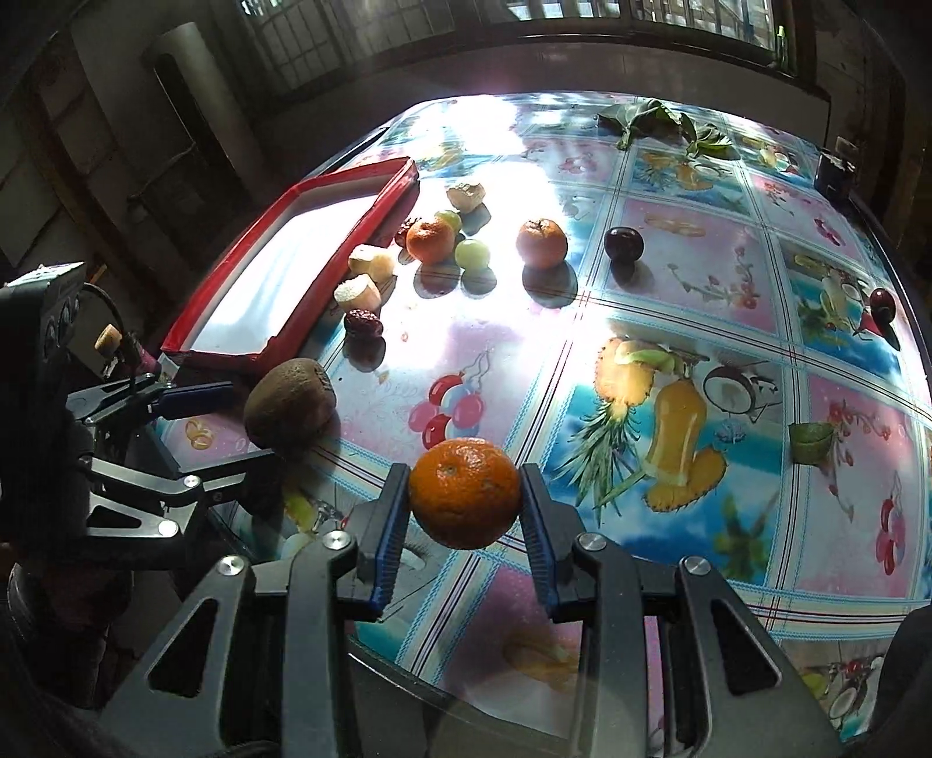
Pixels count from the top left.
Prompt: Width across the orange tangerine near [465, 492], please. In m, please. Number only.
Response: 0.034

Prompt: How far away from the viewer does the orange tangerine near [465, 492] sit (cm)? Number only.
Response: 9.9

